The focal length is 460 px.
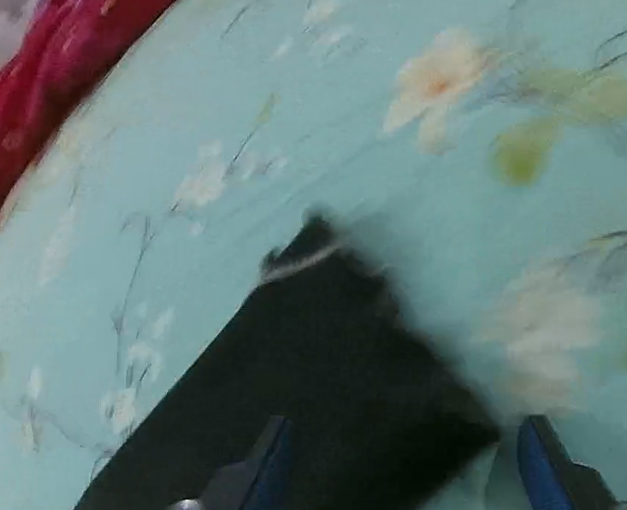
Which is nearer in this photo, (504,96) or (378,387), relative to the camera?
(378,387)

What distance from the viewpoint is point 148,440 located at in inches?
7.05

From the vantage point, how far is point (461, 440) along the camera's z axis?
113mm

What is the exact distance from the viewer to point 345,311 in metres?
0.153

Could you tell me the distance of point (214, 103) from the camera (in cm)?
28.9

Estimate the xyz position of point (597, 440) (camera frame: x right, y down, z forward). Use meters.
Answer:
(0.071, 0.047, 0.092)

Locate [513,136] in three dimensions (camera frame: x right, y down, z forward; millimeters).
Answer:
(69, -44, 146)

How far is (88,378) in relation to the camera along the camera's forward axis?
0.816 ft

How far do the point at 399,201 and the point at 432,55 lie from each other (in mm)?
80

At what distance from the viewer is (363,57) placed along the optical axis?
218mm

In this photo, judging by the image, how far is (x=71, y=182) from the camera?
420 millimetres

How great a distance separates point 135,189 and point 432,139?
0.222 m

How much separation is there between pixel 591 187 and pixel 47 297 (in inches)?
15.45

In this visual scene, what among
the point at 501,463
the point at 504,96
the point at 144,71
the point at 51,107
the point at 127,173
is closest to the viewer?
the point at 501,463

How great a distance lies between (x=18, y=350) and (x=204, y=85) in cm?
28.6

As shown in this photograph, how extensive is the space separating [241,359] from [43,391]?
0.223 metres

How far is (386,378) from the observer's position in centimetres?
13.3

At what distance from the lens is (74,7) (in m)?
0.524

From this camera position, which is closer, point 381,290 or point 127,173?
point 381,290

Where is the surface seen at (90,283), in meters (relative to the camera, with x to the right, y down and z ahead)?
(-0.160, 0.015, 0.294)

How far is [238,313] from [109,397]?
0.111 metres

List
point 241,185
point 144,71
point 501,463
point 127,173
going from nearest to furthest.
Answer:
point 501,463 → point 241,185 → point 127,173 → point 144,71

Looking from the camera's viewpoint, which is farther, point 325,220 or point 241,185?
point 241,185
